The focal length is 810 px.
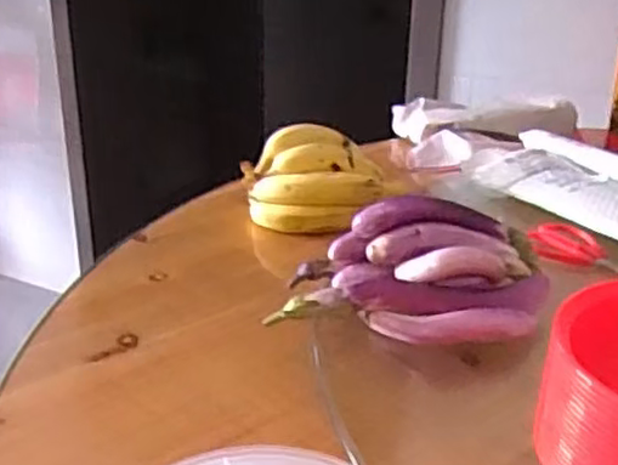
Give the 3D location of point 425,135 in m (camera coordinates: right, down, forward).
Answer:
(0.180, -0.150, 1.255)

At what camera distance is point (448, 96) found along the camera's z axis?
1627 mm

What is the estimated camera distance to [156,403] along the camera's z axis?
662 mm

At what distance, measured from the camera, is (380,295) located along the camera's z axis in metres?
0.696

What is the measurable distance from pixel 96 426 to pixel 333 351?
0.733 feet

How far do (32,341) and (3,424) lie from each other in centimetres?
13.8

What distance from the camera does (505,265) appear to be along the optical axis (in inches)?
28.91

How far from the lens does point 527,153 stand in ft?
3.434

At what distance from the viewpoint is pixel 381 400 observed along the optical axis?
26.89 inches

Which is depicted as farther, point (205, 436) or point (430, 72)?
point (430, 72)

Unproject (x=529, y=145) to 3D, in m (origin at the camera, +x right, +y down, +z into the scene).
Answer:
(0.300, -0.119, 1.101)

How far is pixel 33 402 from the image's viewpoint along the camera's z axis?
658 millimetres

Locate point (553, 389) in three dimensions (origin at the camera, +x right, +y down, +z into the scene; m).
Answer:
(0.142, 0.091, 0.468)

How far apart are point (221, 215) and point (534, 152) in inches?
16.18

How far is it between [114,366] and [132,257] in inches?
8.61

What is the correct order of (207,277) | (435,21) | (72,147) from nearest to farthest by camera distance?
(207,277) < (435,21) < (72,147)

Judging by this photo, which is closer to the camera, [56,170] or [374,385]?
[374,385]

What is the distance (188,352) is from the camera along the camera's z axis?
2.391ft

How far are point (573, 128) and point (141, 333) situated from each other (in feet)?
2.496

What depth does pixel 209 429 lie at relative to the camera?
634 millimetres

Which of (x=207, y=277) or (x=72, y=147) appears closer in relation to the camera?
(x=207, y=277)

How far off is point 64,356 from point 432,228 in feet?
1.147

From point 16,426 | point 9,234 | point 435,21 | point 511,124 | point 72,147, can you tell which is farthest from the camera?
point 9,234
